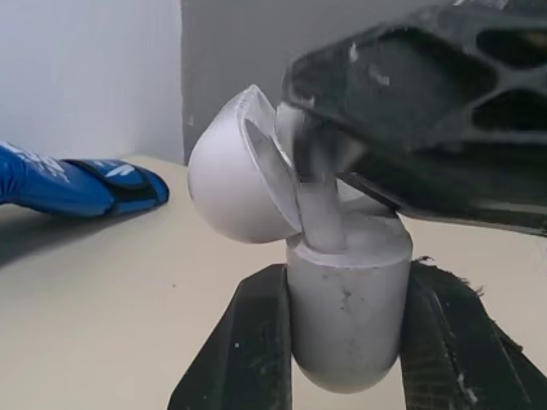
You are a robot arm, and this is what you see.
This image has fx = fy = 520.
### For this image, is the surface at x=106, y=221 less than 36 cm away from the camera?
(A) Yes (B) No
(B)

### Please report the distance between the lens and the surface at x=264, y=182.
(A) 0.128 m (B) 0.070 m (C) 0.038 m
(B)

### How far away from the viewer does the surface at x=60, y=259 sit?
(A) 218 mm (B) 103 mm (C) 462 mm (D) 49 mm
(C)

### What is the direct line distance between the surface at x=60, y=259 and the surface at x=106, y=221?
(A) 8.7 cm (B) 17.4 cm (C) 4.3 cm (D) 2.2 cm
(A)

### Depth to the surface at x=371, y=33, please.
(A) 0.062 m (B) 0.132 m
(A)

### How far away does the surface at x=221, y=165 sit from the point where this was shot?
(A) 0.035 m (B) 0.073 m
(B)

